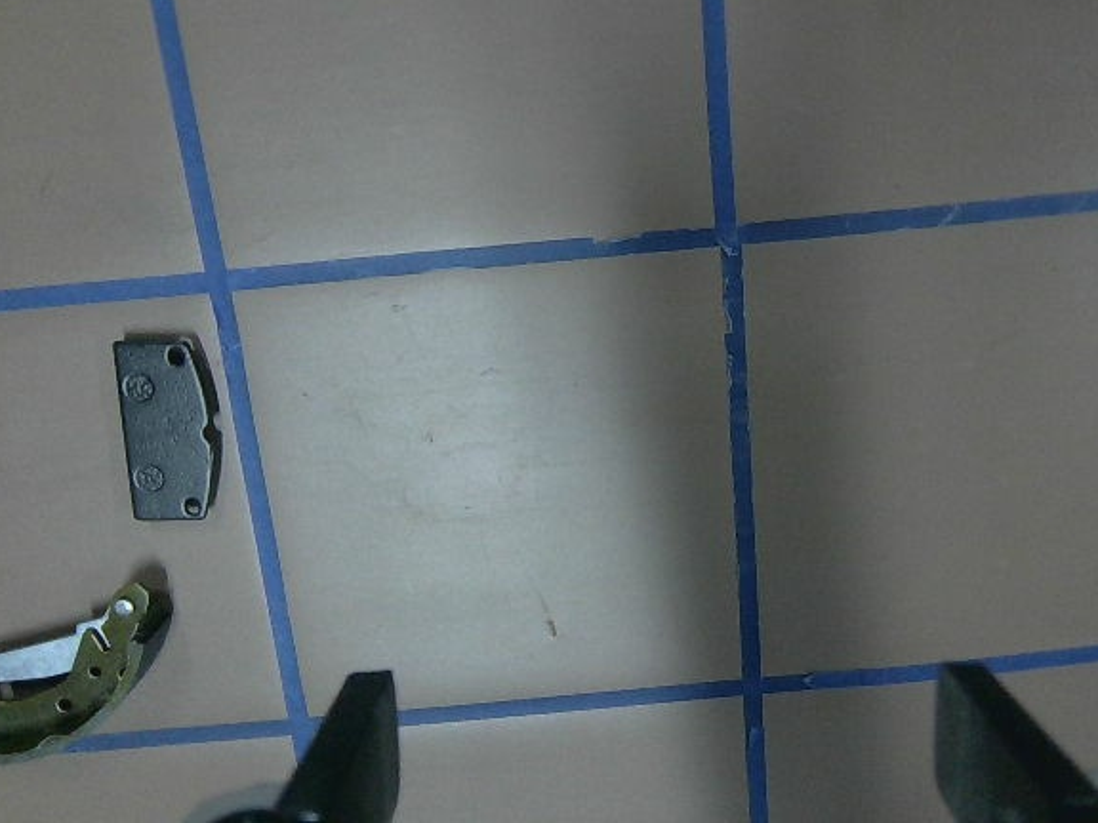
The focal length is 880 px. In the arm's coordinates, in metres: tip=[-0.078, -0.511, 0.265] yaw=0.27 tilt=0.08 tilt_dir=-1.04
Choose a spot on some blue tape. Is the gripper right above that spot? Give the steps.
Blue tape: pixel (250, 481)
Going straight down, the gripper lands at: (609, 379)
Offset right in the image ≈ -0.178 m
Offset up in the image ≈ -0.046 m
Image right, in the arm's axes = (cos(yaw), sin(yaw)) = (cos(0.27), sin(0.27)) = (0.964, 0.267)
Image up, in the arm's axes = (-sin(yaw), cos(yaw)) = (-0.267, 0.964)
Move = offset right · image right + offset up · image up = -0.178 · (0.964, 0.267) + (-0.046) · (-0.267, 0.964) = (-0.159, -0.092) m
New position = tip + move = (-0.078, -0.511) + (-0.159, -0.092) = (-0.237, -0.603) m
Distance to move = √((-0.159)² + (-0.092)²) = 0.184 m
Lined up (within 0.02 m)? 0.184 ≥ 0.02, so no
